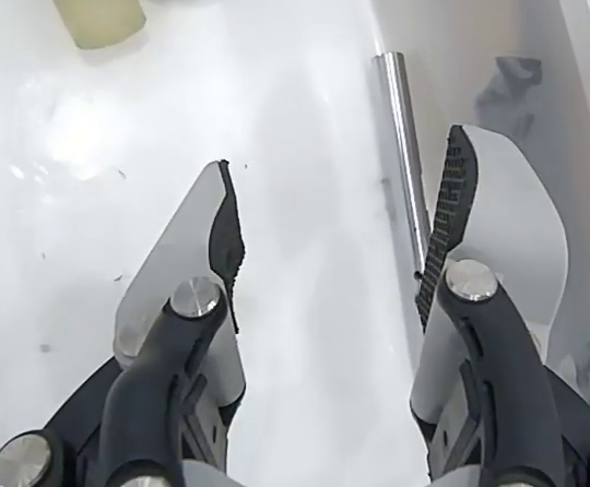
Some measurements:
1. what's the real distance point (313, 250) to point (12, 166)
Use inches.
approx 4.2 inches
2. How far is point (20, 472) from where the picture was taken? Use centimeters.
Estimated at 7.9 centimeters.
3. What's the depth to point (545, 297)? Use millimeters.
95 millimeters, roughly.
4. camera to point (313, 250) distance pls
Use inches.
I'd estimate 8.4 inches.
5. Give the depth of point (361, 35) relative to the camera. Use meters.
Maybe 0.216 meters.
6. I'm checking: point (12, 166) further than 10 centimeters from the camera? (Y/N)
Y
